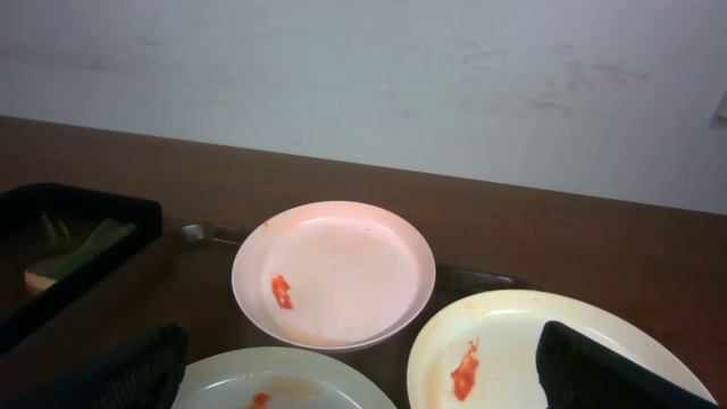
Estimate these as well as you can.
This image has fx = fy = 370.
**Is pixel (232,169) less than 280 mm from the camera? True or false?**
false

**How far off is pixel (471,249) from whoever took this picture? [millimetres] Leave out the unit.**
433

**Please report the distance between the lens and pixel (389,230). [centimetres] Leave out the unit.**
40

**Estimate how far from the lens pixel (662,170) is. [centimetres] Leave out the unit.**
54

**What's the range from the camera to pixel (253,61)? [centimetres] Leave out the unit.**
61

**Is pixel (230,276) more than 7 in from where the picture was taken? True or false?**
true

